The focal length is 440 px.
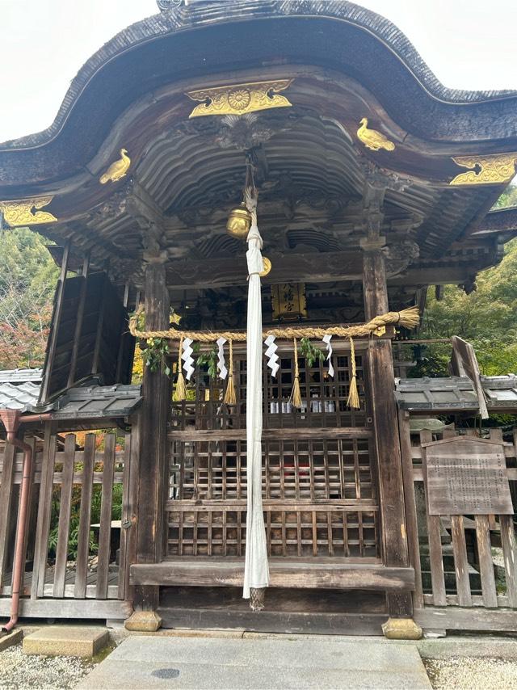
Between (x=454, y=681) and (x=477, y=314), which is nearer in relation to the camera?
(x=454, y=681)

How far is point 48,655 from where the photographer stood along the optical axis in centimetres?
435

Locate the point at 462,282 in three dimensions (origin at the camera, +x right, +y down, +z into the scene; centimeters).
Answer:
(323, -99, 701)

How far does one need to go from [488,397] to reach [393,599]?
2347 mm

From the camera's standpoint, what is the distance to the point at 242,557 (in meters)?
4.88

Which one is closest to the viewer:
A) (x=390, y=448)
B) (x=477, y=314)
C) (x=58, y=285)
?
(x=390, y=448)

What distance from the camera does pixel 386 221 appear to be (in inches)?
215

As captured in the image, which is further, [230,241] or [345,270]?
[230,241]

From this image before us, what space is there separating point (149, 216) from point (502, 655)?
5818mm

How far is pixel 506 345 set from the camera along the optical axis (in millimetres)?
14141

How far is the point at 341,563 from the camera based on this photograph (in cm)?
462

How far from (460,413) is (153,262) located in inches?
164

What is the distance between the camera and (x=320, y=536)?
5.02 meters

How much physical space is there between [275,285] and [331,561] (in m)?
4.39

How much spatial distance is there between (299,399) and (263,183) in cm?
270

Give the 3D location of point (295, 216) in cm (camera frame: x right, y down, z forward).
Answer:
(46, -161, 555)

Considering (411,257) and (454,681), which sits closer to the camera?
(454,681)

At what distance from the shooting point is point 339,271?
5.45 metres

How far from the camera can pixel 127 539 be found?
4973 millimetres

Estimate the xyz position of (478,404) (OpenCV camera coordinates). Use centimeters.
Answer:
(231, 62, 465)

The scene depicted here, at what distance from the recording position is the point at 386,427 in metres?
4.82

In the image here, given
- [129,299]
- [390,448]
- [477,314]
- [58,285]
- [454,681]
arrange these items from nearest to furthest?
[454,681]
[390,448]
[58,285]
[129,299]
[477,314]

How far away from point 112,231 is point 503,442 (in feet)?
17.3
